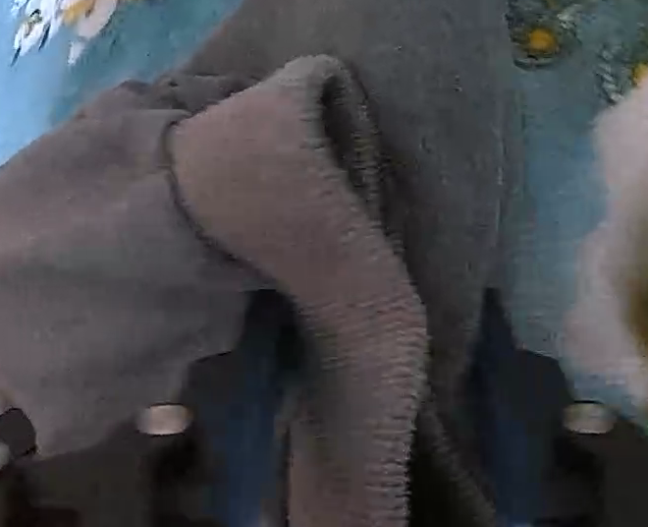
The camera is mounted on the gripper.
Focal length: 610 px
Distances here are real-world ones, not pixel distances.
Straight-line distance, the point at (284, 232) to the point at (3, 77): 39.8cm.
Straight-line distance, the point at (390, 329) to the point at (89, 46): 27.8cm.
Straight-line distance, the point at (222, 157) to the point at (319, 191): 2.0cm.
